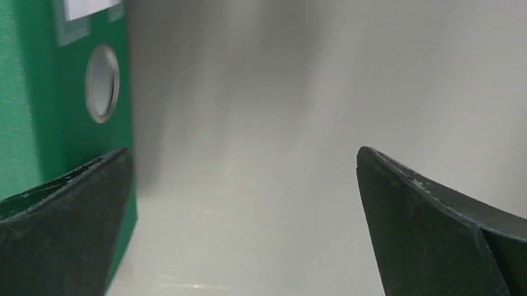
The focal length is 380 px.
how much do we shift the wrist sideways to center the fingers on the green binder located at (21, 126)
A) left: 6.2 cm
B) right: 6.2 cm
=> A)
